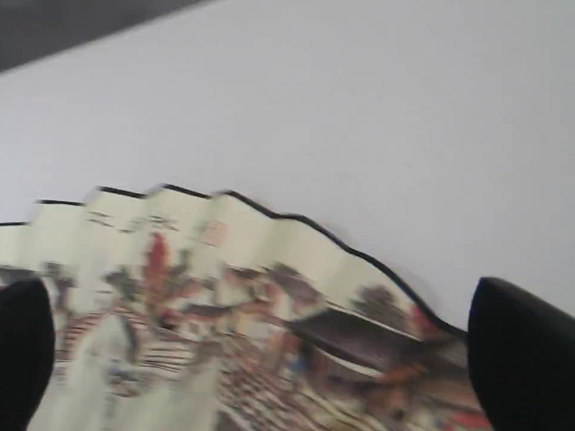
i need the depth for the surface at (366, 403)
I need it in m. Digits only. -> 0.238
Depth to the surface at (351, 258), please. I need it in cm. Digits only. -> 28.2
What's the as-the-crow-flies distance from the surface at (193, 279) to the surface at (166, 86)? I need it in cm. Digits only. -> 16.5
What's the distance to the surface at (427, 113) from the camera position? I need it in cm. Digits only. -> 30.7
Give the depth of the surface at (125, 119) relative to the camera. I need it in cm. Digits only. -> 39.8
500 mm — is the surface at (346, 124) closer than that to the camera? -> yes
